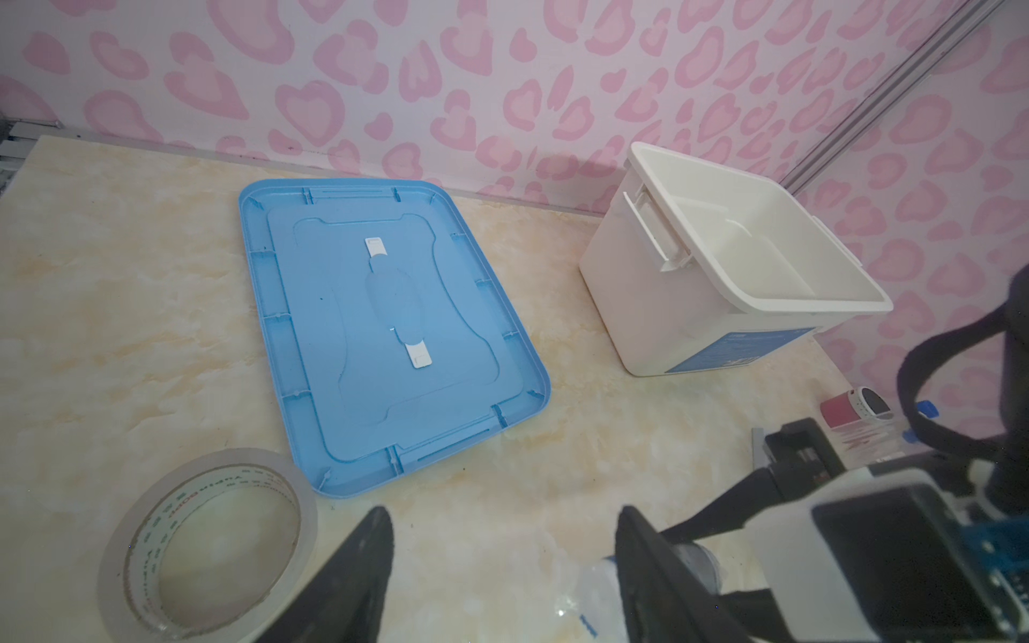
Compare the tape roll with the white bin: which one is closer to the camera? Answer in a sentence.
The nearer to the camera, of the tape roll and the white bin, is the tape roll.
How wide should I open the fingers to get around the blue lid at (409, 369) (cm)? Answer in a sentence.
To fit around the blue lid at (409, 369), the fingers should spread 25.3 cm.
